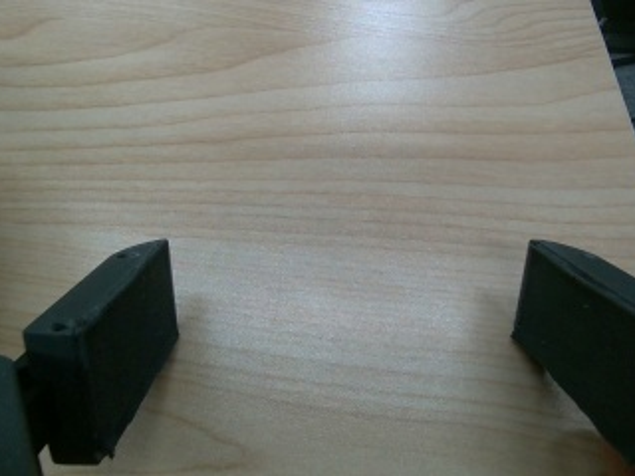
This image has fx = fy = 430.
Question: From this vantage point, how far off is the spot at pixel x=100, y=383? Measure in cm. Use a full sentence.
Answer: Seen from the camera, the spot at pixel x=100, y=383 lies at a depth of 6.3 centimeters.

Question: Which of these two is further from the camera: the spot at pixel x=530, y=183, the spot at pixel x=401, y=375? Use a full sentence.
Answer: Given the spot at pixel x=530, y=183 and the spot at pixel x=401, y=375, the farther one from the lens is the spot at pixel x=530, y=183.

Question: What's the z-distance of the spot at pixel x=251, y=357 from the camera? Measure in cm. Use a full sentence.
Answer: From where the picture was taken, the spot at pixel x=251, y=357 is about 10.0 centimeters away.

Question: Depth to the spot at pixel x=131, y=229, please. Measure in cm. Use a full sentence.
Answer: The camera sees the spot at pixel x=131, y=229 at a depth of 11.5 centimeters.

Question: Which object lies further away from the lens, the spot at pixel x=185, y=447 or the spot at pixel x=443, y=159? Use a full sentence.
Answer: Comparing the spot at pixel x=185, y=447 with the spot at pixel x=443, y=159, the object at greater depth is the spot at pixel x=443, y=159.

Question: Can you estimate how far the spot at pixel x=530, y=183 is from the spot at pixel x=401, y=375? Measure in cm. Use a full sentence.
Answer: The distance from the spot at pixel x=401, y=375 to the spot at pixel x=530, y=183 is 6.8 centimeters.

